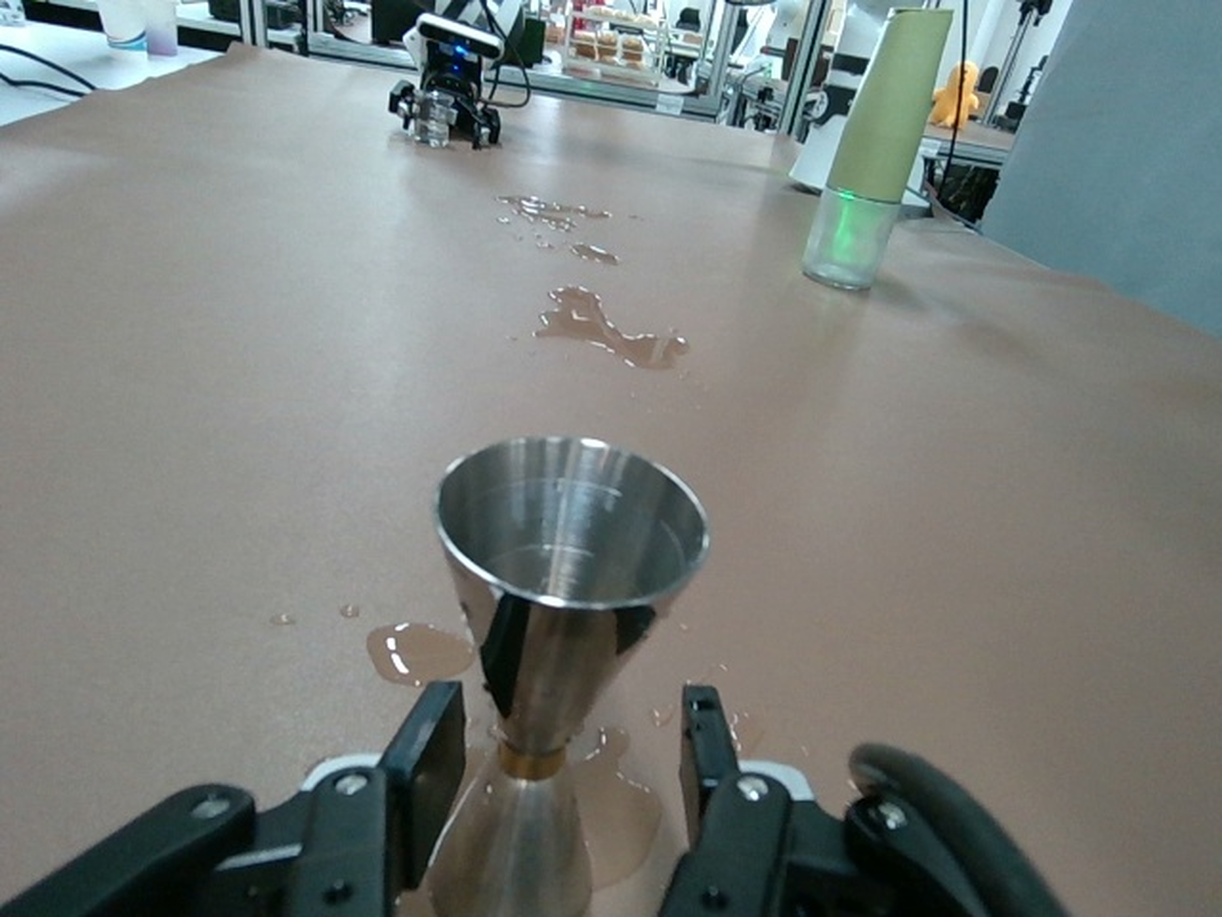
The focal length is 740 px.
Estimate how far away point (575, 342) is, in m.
0.49
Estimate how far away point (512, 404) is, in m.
0.41
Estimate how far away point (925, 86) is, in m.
0.62
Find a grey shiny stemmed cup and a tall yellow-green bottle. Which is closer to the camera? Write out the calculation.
Grey shiny stemmed cup: pixel (564, 574), depth ~ 14.6 cm
Tall yellow-green bottle: pixel (871, 146), depth ~ 64.8 cm
Depths: 14.6 < 64.8
Closer to the camera: grey shiny stemmed cup
